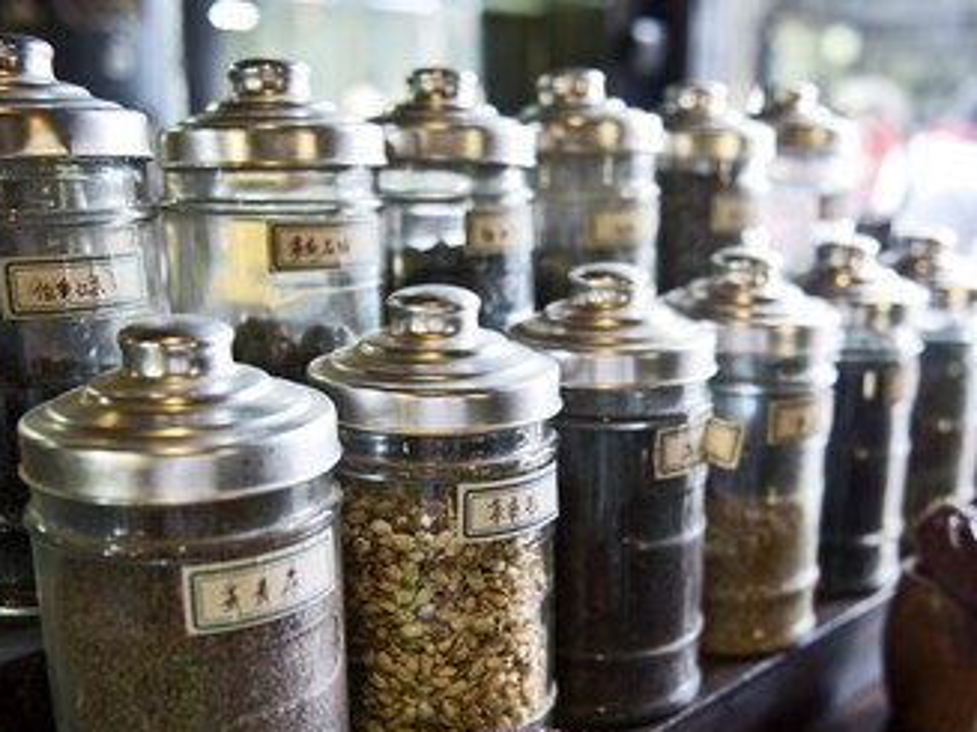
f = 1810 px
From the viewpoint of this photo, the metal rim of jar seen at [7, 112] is 75.9 centimeters away.
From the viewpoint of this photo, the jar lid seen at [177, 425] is 68.3 centimeters away.
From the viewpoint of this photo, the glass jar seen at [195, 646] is 70.5 centimeters away.
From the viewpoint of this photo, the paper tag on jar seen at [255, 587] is 70.7 centimeters away.
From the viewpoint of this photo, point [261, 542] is 70.3 centimeters away.
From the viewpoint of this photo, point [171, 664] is 70.7 centimeters away.
